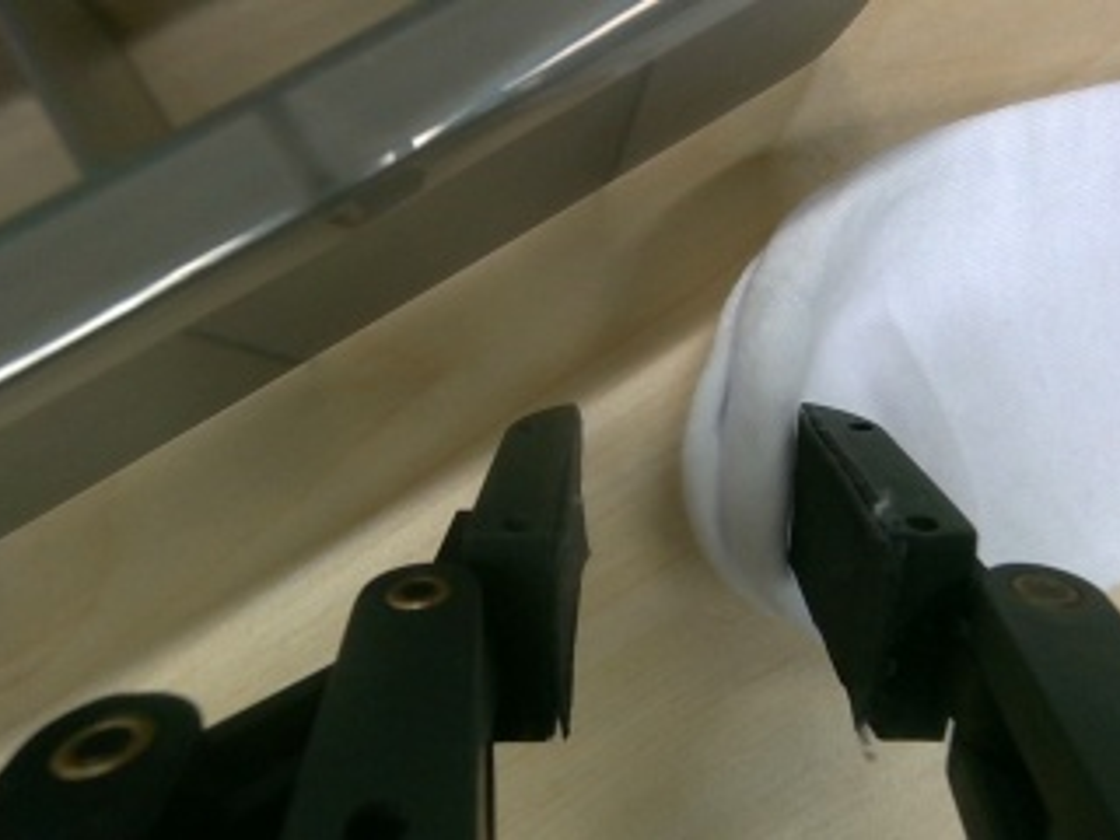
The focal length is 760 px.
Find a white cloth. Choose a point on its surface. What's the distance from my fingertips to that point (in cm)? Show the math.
Where the fingertips would meet: pixel (681, 471), depth ≈ 11.4 cm
White cloth: pixel (1062, 292), depth ≈ 12.8 cm
Forward = object depth − fingertip depth = 12.8 − 11.4 = 1.4 cm
Right of the fingertips ≈ 6.6 cm
Down from the fingertips ≈ -2.9 cm
Total distance = √(forward² + right² + down²) = √(1.4² + 6.6² + (-2.9)²) = 7.3 cm
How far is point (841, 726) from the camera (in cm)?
13.5
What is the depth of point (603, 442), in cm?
13.3
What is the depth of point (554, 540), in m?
0.07
